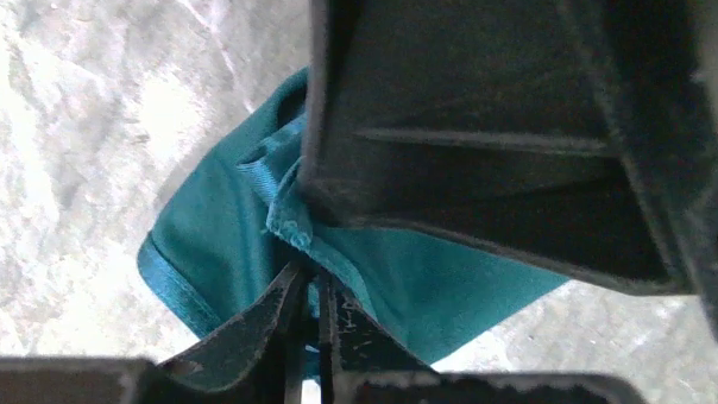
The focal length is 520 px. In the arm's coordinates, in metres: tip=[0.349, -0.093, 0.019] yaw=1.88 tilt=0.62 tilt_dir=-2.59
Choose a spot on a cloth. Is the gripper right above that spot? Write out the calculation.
Cloth: at (438, 290)
Where the gripper would land: (319, 259)
Offset right in the image ~ 0.035 m
Offset up in the image ~ -0.003 m
Image right, in the arm's axes = (cos(yaw), sin(yaw)) = (cos(1.88), sin(1.88)) = (-0.304, 0.953)
Image up, in the arm's axes = (-sin(yaw), cos(yaw)) = (-0.953, -0.304)
Move = offset right * image right + offset up * image up = 0.035 * (-0.304, 0.953) + (-0.003) * (-0.953, -0.304) = (-0.008, 0.034) m
Goal = tip + move = (0.349, -0.093) + (-0.008, 0.034) = (0.341, -0.059) m
Length of the move = sqrt((-0.008)**2 + 0.034**2) = 0.035 m
Lined up (within 0.02 m)? 0.035 >= 0.02, so no
